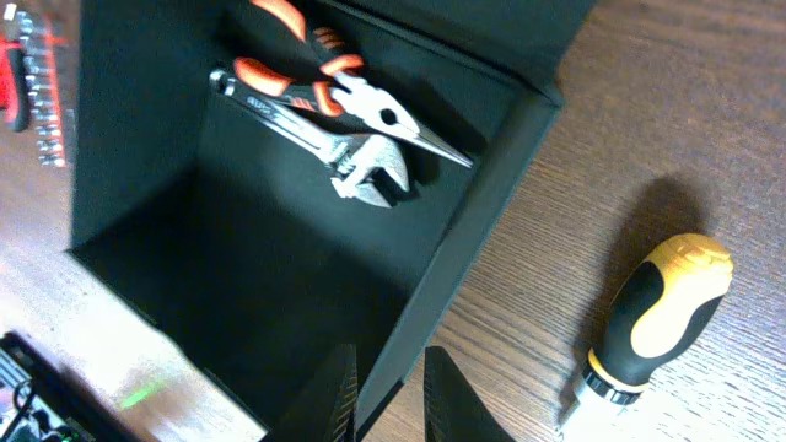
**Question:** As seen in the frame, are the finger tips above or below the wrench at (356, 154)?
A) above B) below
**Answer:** B

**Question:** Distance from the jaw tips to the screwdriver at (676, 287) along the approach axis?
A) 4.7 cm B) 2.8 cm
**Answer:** A

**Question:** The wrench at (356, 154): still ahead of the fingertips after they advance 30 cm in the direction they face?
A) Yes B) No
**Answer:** B

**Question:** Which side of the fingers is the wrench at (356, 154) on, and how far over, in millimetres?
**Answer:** left: 18 mm

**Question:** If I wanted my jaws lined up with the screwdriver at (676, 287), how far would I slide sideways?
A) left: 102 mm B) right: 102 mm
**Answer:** B

